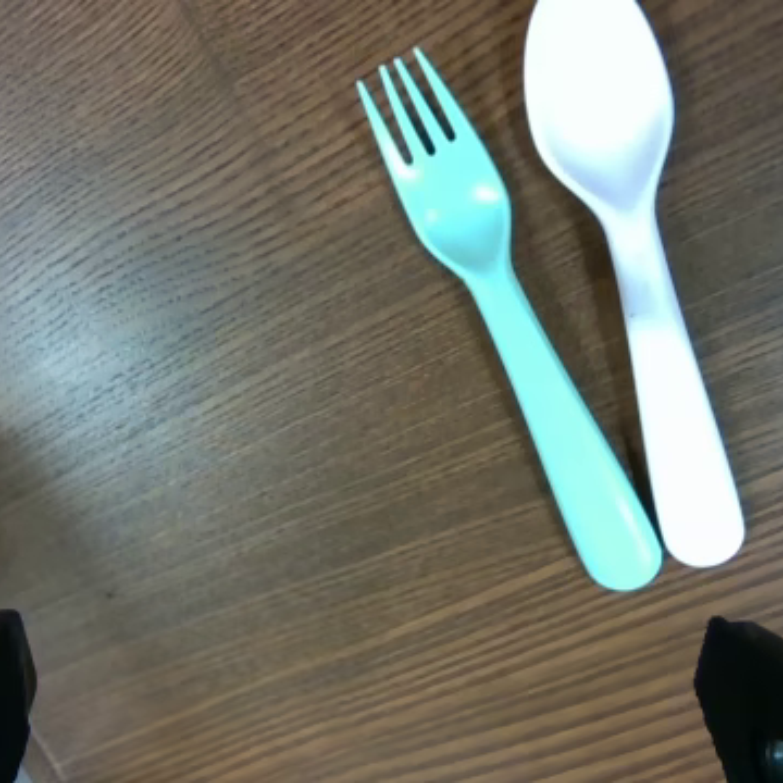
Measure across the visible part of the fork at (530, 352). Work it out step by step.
Actual size ≈ 14.0 cm
Endpoints: (422, 135), (645, 581)
Apparent size = √((645 - 422)² + (581 - 135)²) = 499 px
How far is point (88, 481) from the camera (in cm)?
23.3
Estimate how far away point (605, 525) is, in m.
0.201
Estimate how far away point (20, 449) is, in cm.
23.3
